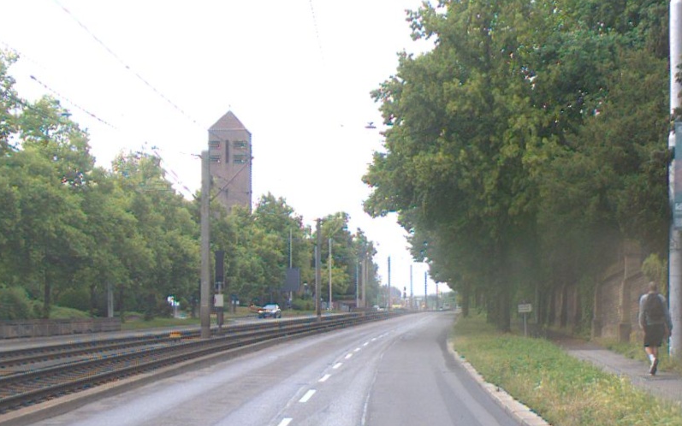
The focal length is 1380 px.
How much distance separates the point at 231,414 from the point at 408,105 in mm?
37063

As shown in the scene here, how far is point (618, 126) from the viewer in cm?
4845

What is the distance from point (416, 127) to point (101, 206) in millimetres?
29331

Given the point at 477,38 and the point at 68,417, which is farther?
the point at 477,38

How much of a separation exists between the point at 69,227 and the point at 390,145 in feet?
56.9

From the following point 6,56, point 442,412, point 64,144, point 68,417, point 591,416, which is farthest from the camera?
point 64,144

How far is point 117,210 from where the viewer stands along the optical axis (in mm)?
79960

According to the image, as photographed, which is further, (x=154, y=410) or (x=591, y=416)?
(x=154, y=410)

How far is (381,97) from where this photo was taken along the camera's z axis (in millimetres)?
57756

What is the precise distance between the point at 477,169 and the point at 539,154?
3073mm

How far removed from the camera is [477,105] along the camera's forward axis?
55703 mm

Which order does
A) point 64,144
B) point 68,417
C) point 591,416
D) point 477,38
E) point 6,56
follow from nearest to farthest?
point 591,416, point 68,417, point 477,38, point 6,56, point 64,144

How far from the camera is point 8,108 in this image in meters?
69.3

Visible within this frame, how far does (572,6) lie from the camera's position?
5960 cm

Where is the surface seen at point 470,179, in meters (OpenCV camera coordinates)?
(5.14, -1.30, 55.02)

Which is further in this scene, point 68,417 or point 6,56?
point 6,56

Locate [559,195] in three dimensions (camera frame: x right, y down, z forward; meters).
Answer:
(7.83, -0.60, 49.32)

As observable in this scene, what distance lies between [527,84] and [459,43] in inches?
294

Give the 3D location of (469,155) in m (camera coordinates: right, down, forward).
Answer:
(5.28, -2.26, 56.54)

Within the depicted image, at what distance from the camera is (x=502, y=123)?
55840mm

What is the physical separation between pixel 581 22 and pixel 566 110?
436 centimetres

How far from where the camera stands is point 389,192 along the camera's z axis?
60.0 metres

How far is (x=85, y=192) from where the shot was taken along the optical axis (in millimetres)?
78536
